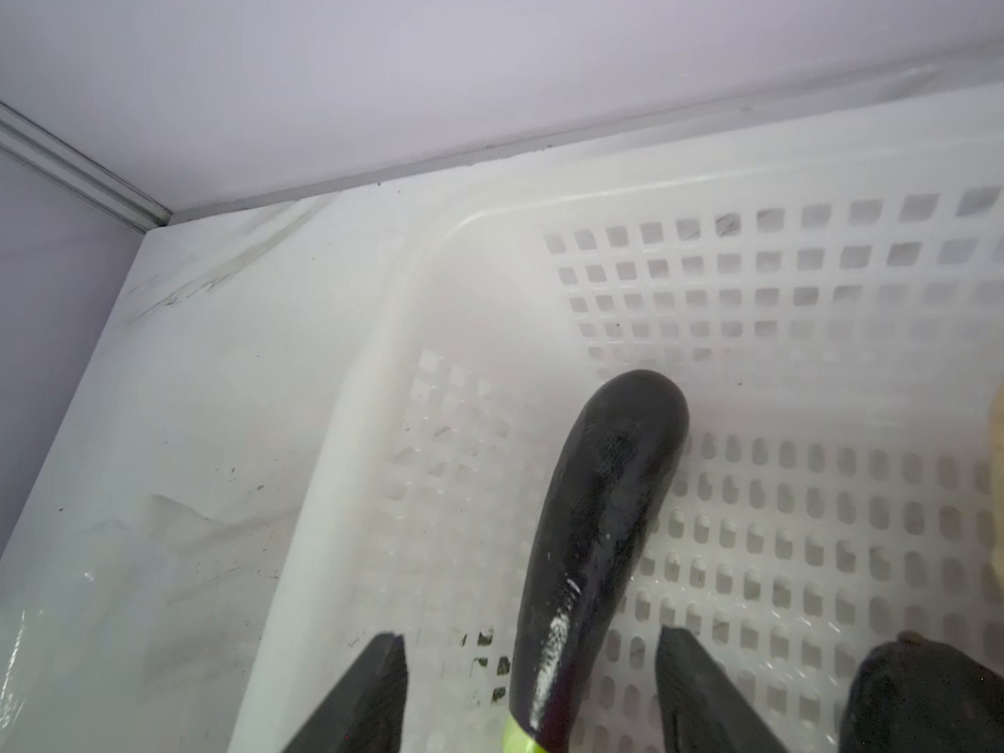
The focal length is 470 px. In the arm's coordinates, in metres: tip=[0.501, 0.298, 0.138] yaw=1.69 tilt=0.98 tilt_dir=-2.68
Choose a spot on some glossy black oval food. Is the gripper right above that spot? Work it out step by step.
Glossy black oval food: at (628, 433)
Going straight down, the gripper lands at: (649, 634)
Error right in the image ≈ 0.011 m, ignoring height (the point only appears left of the landing spot because of the viewpoint)
Error up in the image ≈ 0.061 m
Image right, in the arm's axes = (cos(yaw), sin(yaw)) = (cos(1.69), sin(1.69)) = (-0.119, 0.993)
Image up, in the arm's axes = (-sin(yaw), cos(yaw)) = (-0.993, -0.119)
Move = error right · image right + error up · image up = 0.011 · (-0.119, 0.993) + 0.061 · (-0.993, -0.119) = (-0.062, 0.004) m
Goal = tip + move = (0.501, 0.298) + (-0.062, 0.004) = (0.439, 0.302) m
Distance to move = √((-0.062)² + 0.004²) = 0.062 m
Lined up (within 0.02 m)? 0.062 ≥ 0.02, so no
